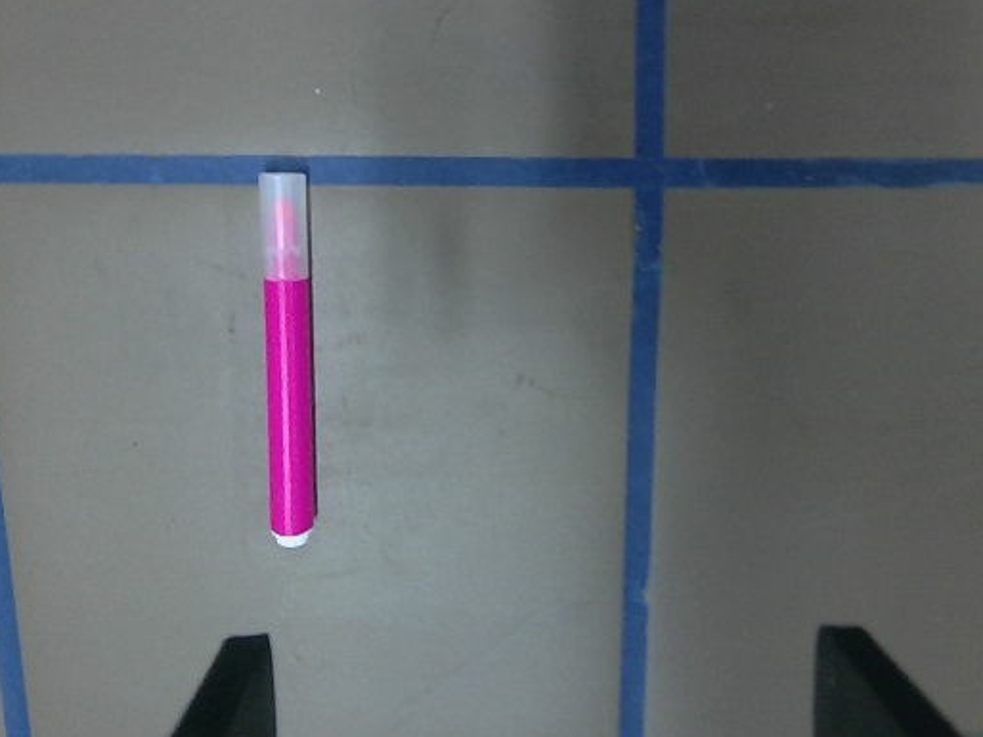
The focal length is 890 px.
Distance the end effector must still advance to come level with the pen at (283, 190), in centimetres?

14.8 centimetres

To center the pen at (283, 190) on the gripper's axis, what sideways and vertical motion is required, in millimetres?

left 76 millimetres, up 89 millimetres

